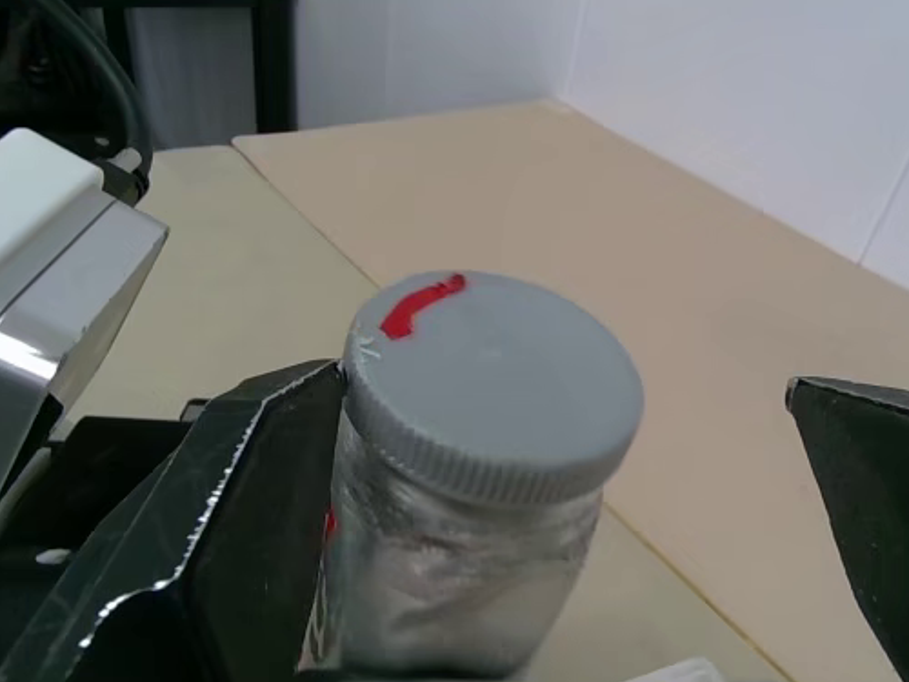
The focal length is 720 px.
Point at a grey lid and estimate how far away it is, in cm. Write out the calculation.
Pixel: (508, 399)
Endpoints: (346, 348), (635, 431)
Size in pixels = sqrt((635 - 346)^2 + (431 - 348)^2) = 301 px
Real size: about 4.1 cm
Depth = focal length * real size / size in pixels = 720 * 4.1 / 301 = 9.8 cm
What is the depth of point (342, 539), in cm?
10.1
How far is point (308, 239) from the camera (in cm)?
50.2
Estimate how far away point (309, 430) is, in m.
0.080
